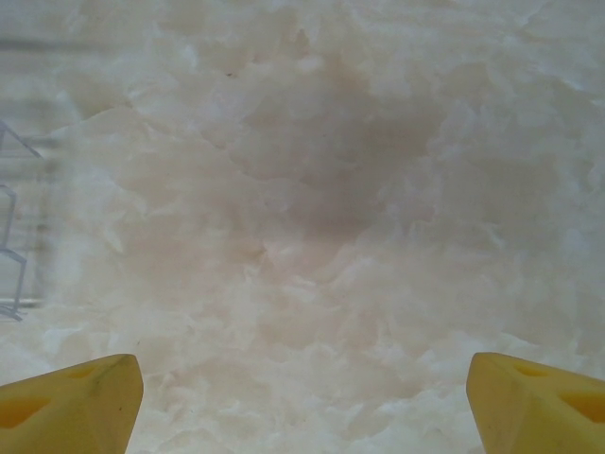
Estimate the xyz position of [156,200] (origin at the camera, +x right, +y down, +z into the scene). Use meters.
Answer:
(-0.090, -0.019, 0.229)

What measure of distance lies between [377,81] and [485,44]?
81 millimetres

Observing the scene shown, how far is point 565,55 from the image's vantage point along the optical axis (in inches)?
9.88

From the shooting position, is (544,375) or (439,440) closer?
(544,375)

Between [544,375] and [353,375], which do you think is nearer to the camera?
[544,375]

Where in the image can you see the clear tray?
(11, 227)

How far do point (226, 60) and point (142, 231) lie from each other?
125 mm

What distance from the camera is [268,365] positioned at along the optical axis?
8.36 inches

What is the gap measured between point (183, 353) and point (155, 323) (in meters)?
0.02

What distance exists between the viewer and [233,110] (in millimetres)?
240

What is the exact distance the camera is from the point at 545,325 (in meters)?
0.22

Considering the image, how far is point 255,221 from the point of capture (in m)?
0.23

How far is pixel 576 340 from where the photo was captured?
0.22m

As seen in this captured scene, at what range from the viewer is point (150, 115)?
238 mm

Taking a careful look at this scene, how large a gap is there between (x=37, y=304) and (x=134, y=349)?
2.54 inches

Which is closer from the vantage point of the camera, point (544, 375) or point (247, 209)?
point (544, 375)

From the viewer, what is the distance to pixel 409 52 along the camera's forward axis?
0.25 meters

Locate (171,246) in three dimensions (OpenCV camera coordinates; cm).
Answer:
(-7.9, 0.9, 22.4)
